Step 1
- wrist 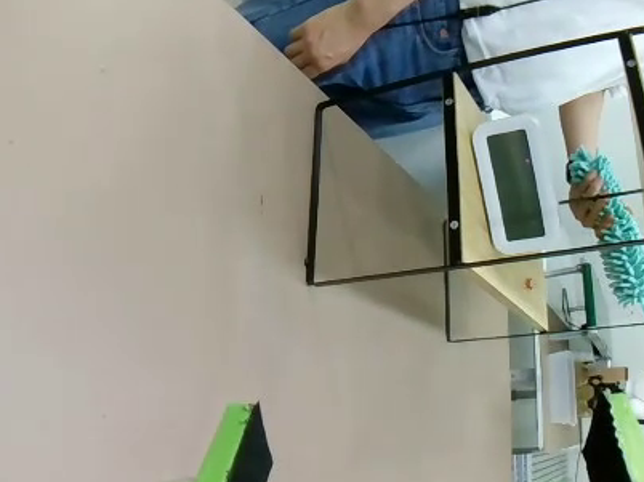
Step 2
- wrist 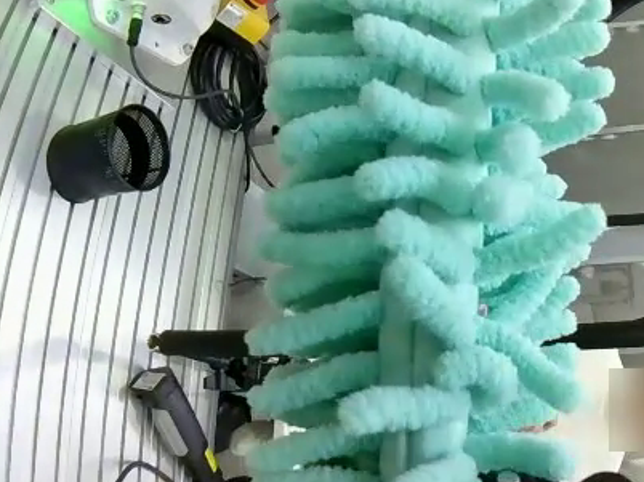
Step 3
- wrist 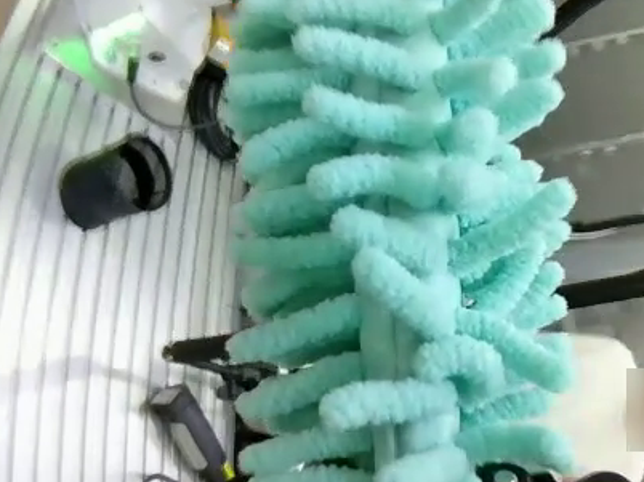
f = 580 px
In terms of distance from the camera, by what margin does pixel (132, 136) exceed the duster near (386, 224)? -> Looks like 488 mm.
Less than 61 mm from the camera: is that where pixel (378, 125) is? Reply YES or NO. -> NO
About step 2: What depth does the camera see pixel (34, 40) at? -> The camera is 510 mm from pixel (34, 40).
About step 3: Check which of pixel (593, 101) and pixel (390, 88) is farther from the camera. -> Probably pixel (593, 101).
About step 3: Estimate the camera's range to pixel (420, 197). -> I'd say 93 mm.
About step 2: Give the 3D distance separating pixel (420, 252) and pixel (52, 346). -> The distance is about 521 mm.
